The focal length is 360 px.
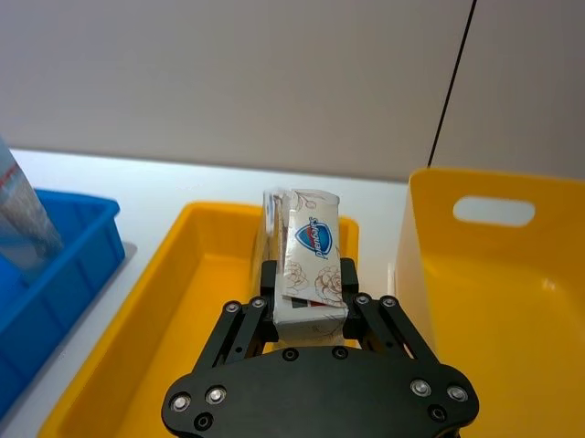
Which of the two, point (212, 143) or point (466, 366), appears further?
point (212, 143)

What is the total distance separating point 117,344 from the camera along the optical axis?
0.843 ft

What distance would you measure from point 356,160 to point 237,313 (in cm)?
43.3

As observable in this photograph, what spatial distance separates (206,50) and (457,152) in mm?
373

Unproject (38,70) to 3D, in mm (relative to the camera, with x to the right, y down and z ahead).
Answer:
(-357, -206, 497)

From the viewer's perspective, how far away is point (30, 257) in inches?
13.15

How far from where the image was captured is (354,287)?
0.15 m

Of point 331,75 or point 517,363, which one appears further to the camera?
point 331,75

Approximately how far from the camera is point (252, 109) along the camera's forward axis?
1.647 feet

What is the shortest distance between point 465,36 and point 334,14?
0.516ft

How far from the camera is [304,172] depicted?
0.56 meters

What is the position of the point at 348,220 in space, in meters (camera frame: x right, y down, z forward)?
(0.055, 0.002, 0.360)

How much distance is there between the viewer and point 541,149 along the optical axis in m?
0.50

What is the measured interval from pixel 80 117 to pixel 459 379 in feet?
1.98

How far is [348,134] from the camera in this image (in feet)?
1.69

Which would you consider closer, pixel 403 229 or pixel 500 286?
pixel 403 229

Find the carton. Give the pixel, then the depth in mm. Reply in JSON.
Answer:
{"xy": [310, 258], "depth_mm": 147}

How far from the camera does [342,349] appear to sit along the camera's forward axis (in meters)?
0.12
